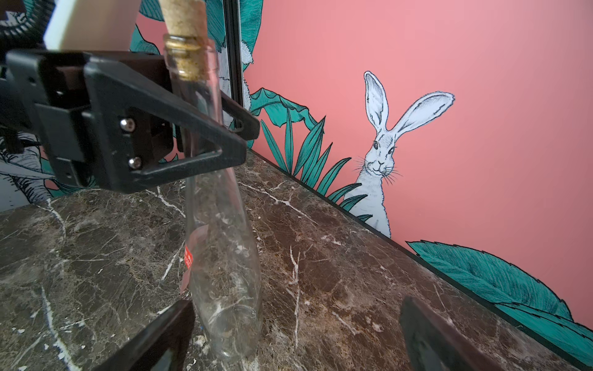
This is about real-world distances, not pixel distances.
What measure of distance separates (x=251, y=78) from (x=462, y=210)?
653mm

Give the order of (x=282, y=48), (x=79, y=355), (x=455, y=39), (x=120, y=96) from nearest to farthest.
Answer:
(x=120, y=96)
(x=79, y=355)
(x=455, y=39)
(x=282, y=48)

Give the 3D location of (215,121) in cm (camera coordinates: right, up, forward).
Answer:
(-4.7, 3.9, 12.5)

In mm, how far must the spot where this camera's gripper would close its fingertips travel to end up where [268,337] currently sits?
246

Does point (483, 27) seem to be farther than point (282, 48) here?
No

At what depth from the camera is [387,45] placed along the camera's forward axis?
0.377 m

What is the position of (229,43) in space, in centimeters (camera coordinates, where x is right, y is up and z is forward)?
(-20.0, 42.9, 65.1)

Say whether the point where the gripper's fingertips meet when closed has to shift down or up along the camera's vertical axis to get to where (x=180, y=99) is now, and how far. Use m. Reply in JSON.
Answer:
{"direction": "up", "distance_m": 0.099}

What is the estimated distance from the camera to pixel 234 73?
69.5cm

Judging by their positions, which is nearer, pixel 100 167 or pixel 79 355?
pixel 100 167

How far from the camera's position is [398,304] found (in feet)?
1.137

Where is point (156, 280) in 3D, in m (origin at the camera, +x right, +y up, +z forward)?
(-0.229, -0.140, 0.345)

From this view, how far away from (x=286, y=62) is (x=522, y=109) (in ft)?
1.565

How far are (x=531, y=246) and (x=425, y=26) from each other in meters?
0.363

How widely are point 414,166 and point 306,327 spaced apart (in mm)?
336

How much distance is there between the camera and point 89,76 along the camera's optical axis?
0.097m

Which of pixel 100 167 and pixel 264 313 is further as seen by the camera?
pixel 264 313

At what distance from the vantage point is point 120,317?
0.299 metres

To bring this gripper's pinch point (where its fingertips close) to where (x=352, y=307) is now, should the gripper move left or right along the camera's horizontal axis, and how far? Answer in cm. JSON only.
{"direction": "right", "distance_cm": 9.6}

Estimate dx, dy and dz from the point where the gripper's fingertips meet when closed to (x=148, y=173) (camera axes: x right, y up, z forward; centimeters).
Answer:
(-8.9, 6.0, 3.1)

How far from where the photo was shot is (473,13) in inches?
11.40

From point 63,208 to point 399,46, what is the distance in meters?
0.749

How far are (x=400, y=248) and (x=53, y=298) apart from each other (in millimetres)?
621

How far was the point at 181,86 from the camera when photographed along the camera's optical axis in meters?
0.122

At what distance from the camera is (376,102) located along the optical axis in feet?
1.386

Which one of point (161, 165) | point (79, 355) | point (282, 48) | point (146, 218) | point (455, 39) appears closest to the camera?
point (161, 165)

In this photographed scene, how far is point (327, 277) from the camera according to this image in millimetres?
375
